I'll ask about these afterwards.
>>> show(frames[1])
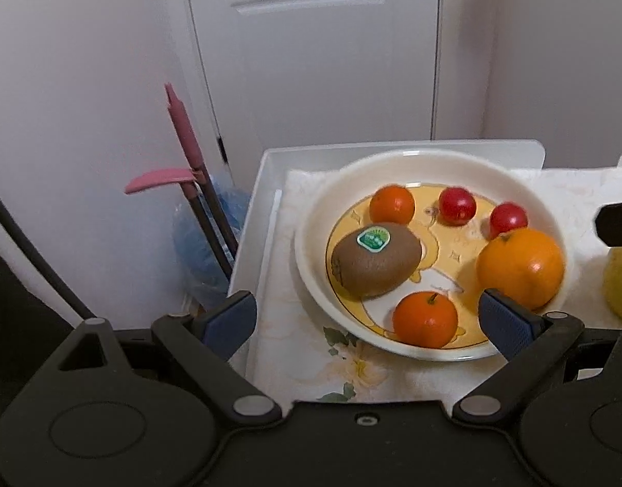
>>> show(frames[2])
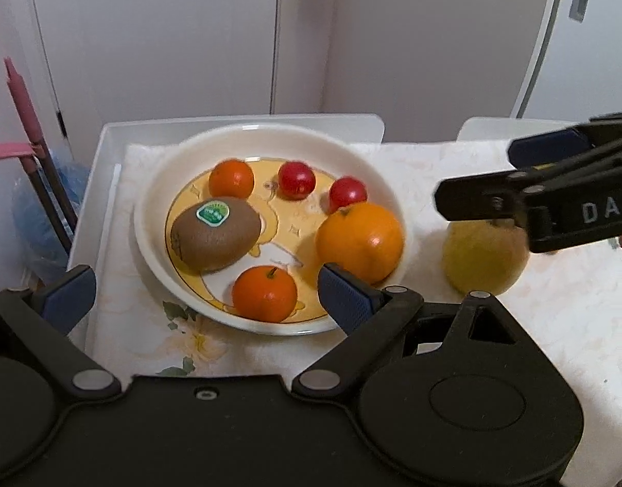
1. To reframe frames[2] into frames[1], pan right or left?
Left
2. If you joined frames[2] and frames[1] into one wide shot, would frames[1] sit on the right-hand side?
No
